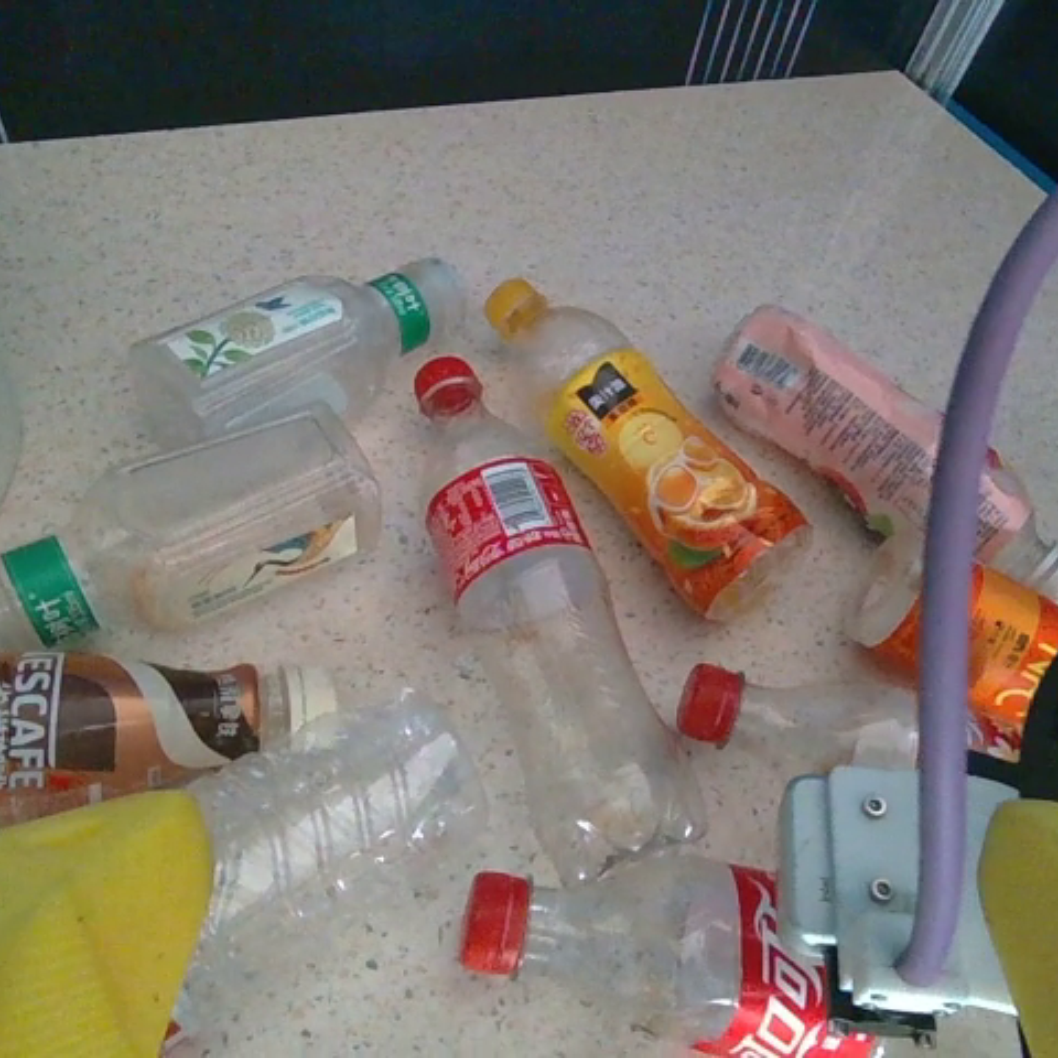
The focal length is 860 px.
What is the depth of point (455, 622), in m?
0.376
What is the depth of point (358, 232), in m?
0.520
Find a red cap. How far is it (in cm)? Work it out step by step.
Location: (499, 904)
Edges: (463, 918), (524, 928)
Size in the image = sqrt((524 - 463)^2 + (928 - 918)^2) = 62 px
Actual size ≈ 2.0 cm
Distance = focal length * actual size / size in the image = 860 * 2.0 / 62 = 27.7 cm
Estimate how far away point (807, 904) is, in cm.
19.4
